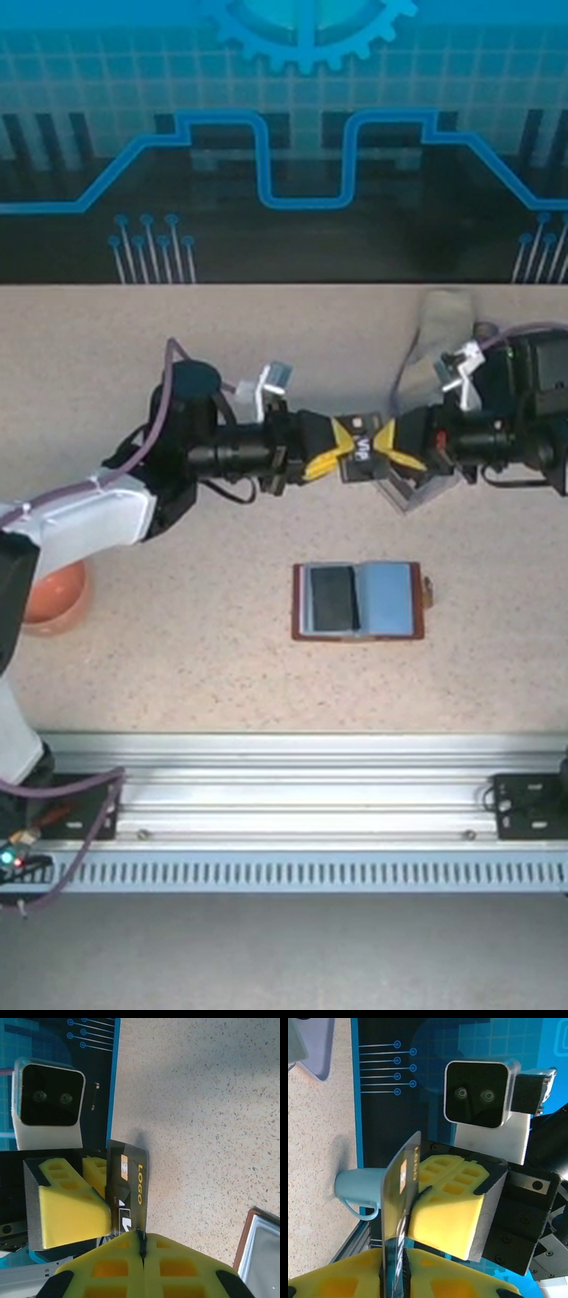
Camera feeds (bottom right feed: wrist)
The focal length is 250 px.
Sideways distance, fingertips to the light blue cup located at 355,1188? 8.1 cm to the left
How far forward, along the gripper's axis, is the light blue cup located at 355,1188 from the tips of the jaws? 35.5 cm
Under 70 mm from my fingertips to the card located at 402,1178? yes
